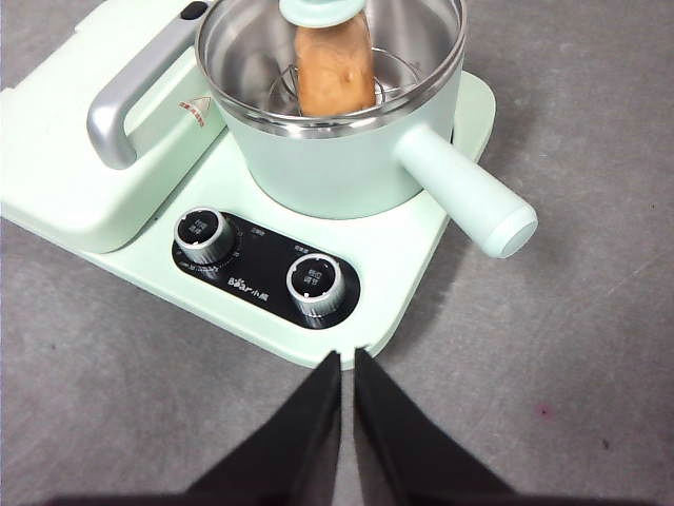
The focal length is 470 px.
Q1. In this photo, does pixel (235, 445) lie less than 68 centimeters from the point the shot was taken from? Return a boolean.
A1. True

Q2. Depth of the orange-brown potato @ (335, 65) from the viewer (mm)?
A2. Approx. 272 millimeters

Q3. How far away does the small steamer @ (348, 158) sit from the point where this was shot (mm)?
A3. Approx. 265 millimeters

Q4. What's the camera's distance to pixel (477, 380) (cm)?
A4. Approx. 31.2 centimeters

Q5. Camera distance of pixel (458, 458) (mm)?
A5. Approx. 74 millimeters

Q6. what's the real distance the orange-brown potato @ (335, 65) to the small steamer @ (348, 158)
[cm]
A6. Approx. 5.5 centimeters

